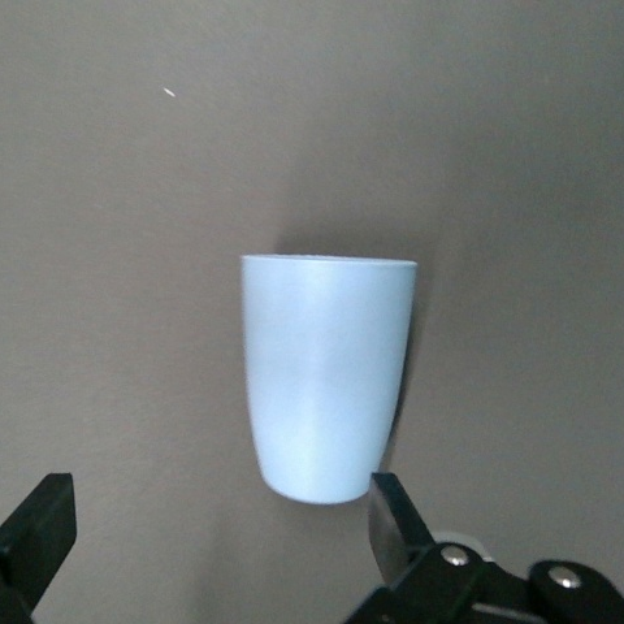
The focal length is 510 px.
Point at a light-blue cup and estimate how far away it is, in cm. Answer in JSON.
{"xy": [326, 317], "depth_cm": 19.8}
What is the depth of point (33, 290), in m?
0.274
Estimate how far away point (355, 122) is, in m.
0.262
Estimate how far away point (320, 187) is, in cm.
26.4
